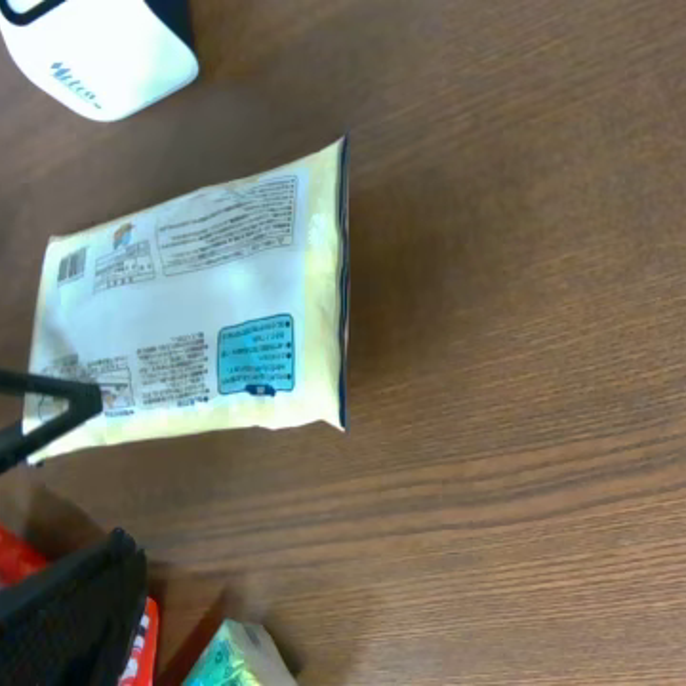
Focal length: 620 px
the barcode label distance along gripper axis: 0.254 meters.
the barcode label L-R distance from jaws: Left by 0.205 meters.
